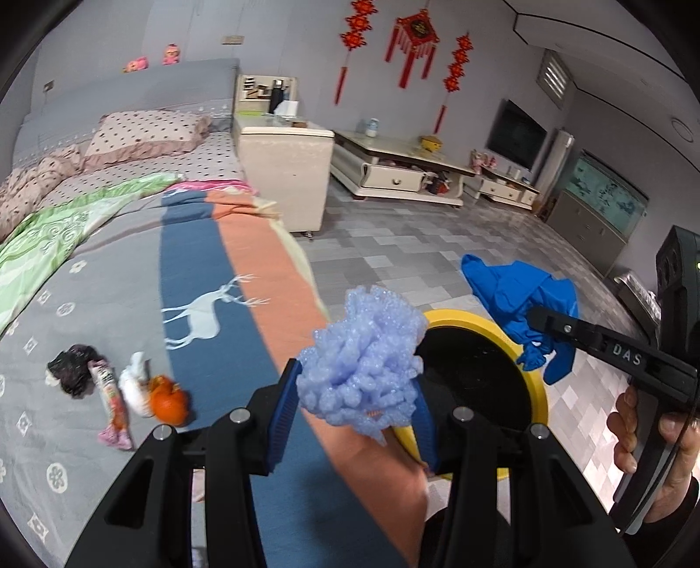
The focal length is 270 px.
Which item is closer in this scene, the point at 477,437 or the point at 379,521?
the point at 477,437

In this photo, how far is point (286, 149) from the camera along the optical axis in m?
1.088

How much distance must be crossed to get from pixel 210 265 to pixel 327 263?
96.8 cm

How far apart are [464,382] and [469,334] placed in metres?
0.110

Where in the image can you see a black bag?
[71, 369]

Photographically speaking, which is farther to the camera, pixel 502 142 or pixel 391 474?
pixel 502 142

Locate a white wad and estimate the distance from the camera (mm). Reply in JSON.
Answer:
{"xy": [133, 385], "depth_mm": 212}

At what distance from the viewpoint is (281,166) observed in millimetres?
1129

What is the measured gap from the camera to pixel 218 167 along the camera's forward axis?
2.938 feet

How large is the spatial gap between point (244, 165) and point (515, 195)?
4100mm

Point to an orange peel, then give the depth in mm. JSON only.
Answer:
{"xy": [168, 400], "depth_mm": 213}

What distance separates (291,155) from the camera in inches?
43.96

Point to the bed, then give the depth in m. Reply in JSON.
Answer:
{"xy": [131, 306], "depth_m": 0.324}

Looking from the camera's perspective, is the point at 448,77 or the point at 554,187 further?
the point at 554,187

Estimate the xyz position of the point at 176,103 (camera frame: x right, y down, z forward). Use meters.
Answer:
(-1.143, -1.287, 1.140)

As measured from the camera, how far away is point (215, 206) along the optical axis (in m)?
0.534

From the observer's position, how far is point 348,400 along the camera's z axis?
0.078 m

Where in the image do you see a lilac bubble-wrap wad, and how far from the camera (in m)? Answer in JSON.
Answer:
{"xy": [365, 363], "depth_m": 0.085}

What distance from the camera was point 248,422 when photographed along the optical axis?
0.236ft

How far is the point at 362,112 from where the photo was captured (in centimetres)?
210.5

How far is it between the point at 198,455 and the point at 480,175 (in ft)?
12.655

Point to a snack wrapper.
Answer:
[109,393]

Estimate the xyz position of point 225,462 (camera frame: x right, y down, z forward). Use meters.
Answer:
(-0.032, 0.042, 0.054)
